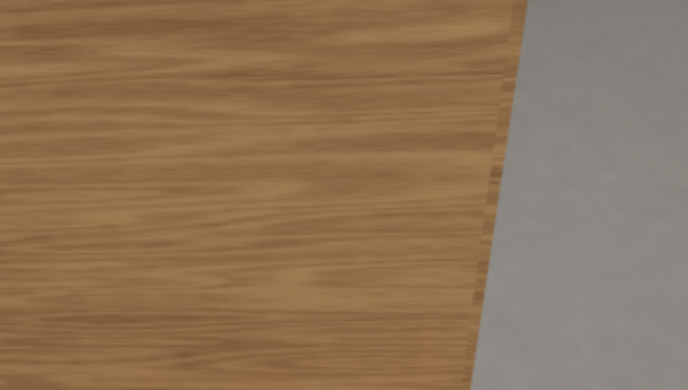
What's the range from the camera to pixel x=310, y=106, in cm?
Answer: 50
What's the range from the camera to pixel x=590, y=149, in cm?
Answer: 252
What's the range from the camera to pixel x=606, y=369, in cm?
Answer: 202
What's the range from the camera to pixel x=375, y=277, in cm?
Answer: 60
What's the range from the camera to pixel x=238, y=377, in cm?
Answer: 66
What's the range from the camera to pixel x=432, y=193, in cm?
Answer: 55
